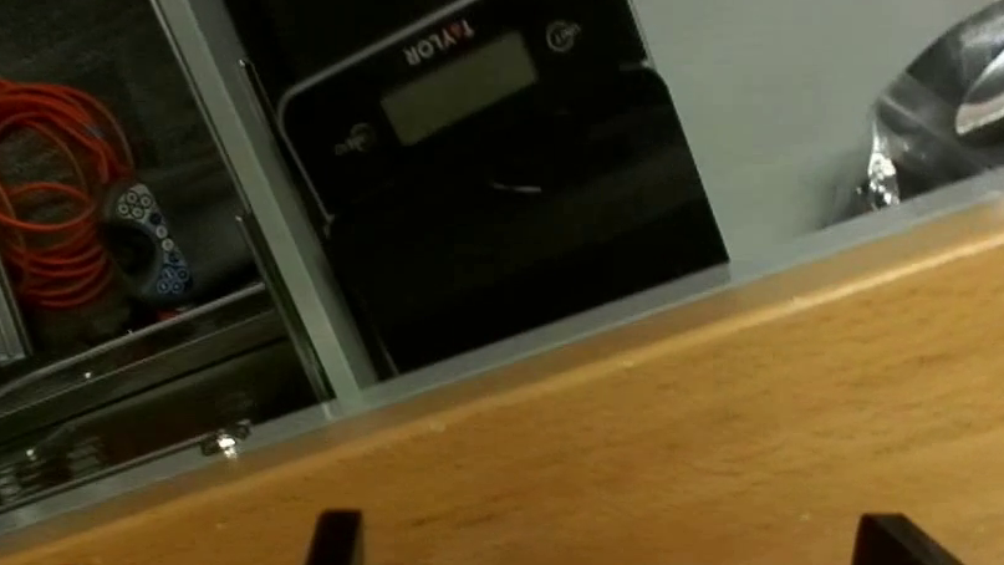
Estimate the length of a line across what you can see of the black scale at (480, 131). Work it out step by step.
Physical size ≈ 15.1 cm
Opposite edges: (296, 177), (644, 52)
Apparent size = √((644 − 296)² + (177 − 52)²) = 370 px
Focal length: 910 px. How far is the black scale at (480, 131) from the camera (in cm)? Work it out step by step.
Depth = focal length × physical size ÷ apparent size = 910 × 15.1 ÷ 370 = 37.1 cm
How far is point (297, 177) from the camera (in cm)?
39.3
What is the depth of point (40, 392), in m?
0.620
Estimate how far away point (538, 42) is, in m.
0.363
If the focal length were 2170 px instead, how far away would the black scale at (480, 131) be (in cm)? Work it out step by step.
Depth = focal length × physical size ÷ apparent size = 2170 × 15.1 ÷ 370 = 88.6 cm
